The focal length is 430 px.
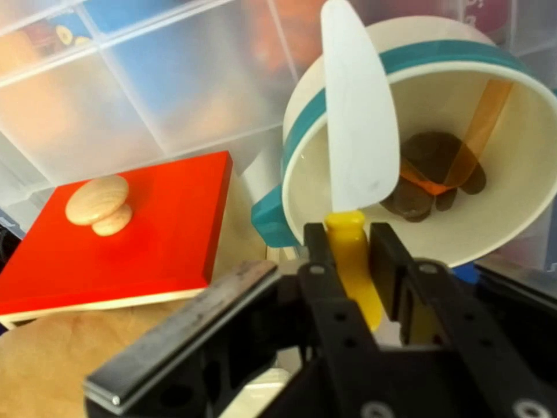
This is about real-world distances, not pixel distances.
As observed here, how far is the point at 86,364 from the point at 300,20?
0.595 ft

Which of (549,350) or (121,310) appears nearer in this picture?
(549,350)

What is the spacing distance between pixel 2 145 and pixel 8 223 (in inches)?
2.83

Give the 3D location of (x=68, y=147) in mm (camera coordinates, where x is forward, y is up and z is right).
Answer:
(253, 37, -125)

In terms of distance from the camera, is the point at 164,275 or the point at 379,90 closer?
the point at 379,90

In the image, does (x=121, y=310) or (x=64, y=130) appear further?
(x=64, y=130)

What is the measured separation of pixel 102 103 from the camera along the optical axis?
23.3 centimetres

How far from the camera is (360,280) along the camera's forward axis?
0.166m

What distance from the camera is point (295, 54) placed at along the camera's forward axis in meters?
0.213

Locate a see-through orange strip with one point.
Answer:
(487,119)

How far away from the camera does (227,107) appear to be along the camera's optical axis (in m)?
0.233

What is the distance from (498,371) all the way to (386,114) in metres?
0.102

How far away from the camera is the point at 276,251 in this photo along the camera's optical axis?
286 millimetres

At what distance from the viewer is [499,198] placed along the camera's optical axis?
0.223 m

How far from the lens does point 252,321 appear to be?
0.376 feet

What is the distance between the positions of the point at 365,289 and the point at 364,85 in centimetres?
7.7

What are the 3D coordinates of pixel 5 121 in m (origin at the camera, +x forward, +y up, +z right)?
(0.241, 0.050, -0.155)

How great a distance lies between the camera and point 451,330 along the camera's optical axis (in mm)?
91
